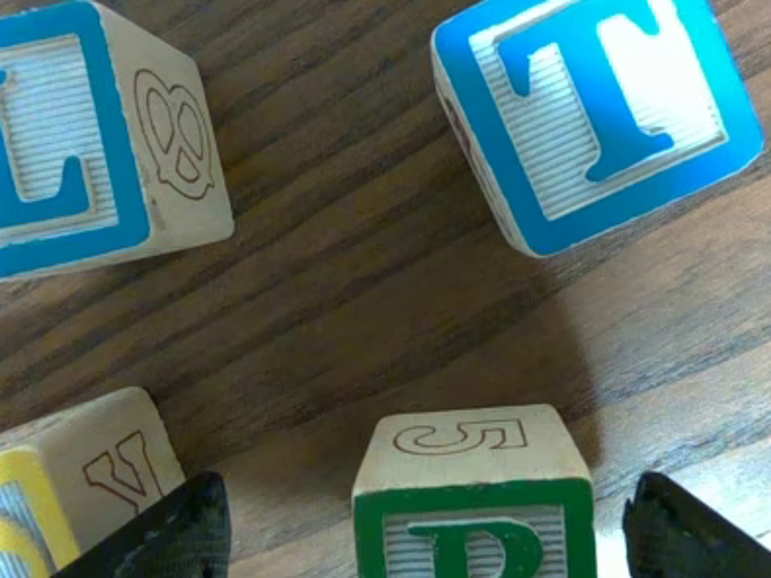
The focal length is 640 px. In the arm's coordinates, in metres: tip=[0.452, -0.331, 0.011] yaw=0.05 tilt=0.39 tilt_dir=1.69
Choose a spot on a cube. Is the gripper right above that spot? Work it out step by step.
Cube: at (471, 491)
Spot straight below the gripper: (416, 510)
Error right in the image ≈ 0.007 m
Error up in the image ≈ 0.011 m
Image right, in the arm's axes = (cos(yaw), sin(yaw)) = (cos(0.05), sin(0.05)) = (0.999, 0.050)
Image up, in the arm's axes = (-sin(yaw), cos(yaw)) = (-0.050, 0.999)
Move = error right × image right + error up × image up = 0.007 × (0.999, 0.050) + 0.011 × (-0.050, 0.999) = (0.006, 0.011) m
New position = tip + move = (0.452, -0.331) + (0.006, 0.011) = (0.458, -0.320) m
Distance to move = √(0.006² + 0.011²) = 0.013 m
Lined up (within 0.02 m)? 0.013 < 0.02, so yes
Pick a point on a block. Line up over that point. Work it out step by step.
Block: at (41, 108)
Spot straight below the gripper: (416, 510)
Error right in the image ≈ -0.044 m
Error up in the image ≈ 0.056 m
Image right, in the arm's axes = (cos(yaw), sin(yaw)) = (cos(0.05), sin(0.05)) = (0.999, 0.050)
Image up, in the arm's axes = (-sin(yaw), cos(yaw)) = (-0.050, 0.999)
Move = error right × image right + error up × image up = -0.044 × (0.999, 0.050) + 0.056 × (-0.050, 0.999) = (-0.047, 0.054) m
New position = tip + move = (0.452, -0.331) + (-0.047, 0.054) = (0.405, -0.277) m
Distance to move = √((-0.047)² + 0.054²) = 0.072 m
Lined up before the move (within 0.02 m)? 0.072 ≥ 0.02, so no
